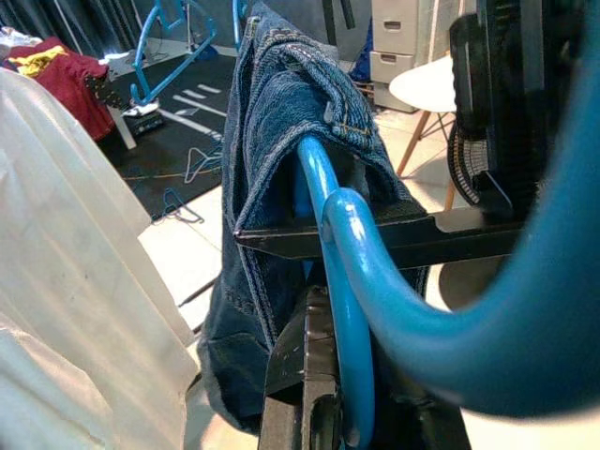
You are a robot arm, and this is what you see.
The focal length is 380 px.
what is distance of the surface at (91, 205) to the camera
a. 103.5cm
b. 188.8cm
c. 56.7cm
c. 56.7cm
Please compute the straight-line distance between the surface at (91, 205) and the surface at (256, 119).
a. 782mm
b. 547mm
b. 547mm
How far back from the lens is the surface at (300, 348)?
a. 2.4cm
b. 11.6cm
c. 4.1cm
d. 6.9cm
d. 6.9cm
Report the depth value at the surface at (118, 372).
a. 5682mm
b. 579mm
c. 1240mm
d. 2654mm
b. 579mm
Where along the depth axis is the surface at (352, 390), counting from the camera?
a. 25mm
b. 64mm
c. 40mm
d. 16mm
b. 64mm
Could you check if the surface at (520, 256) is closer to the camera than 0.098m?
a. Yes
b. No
a. Yes
